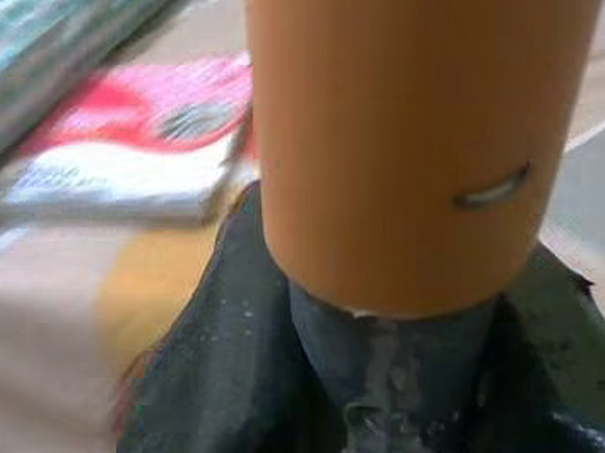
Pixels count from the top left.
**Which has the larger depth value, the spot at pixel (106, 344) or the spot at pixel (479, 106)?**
spot at pixel (106, 344)

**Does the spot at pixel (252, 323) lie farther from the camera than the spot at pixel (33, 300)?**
no

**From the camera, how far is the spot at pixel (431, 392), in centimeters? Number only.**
6.9

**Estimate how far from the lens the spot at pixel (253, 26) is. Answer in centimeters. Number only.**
6.7

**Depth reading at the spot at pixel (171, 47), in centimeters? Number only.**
82.5

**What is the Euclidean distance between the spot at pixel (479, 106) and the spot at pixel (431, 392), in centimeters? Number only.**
2.8

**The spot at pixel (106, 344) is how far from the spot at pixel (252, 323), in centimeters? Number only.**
46.7

